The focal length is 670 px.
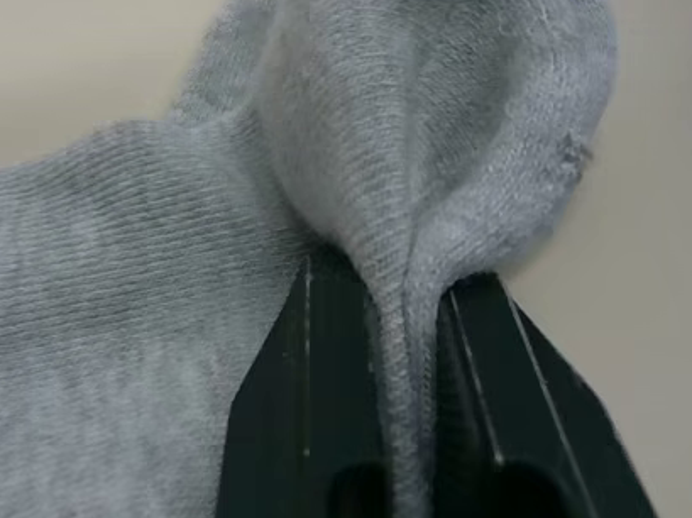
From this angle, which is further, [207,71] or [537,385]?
[207,71]

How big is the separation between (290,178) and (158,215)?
0.019m

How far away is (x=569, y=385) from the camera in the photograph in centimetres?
6.7

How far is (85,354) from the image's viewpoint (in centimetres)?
8.5

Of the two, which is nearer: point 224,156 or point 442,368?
point 442,368

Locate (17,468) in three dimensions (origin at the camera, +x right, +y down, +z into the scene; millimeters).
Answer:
(-38, 24, 77)

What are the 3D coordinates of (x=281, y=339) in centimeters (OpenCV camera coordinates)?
(-0.7, 0.8, 6.9)

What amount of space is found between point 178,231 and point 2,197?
2.5cm

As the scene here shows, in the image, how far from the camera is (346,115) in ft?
0.269

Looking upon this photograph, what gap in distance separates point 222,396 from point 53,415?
2.1cm

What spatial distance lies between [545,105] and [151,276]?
0.057 meters

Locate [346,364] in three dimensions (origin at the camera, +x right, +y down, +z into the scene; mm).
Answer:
(0, 10, 66)

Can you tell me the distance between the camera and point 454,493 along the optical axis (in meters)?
0.067

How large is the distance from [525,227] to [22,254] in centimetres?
6.5

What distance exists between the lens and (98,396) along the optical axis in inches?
3.27

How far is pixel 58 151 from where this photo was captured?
92mm

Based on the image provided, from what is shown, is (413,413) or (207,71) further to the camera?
(207,71)

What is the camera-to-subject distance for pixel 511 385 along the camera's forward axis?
0.066m

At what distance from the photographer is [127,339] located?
0.087m

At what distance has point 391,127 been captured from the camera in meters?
0.082
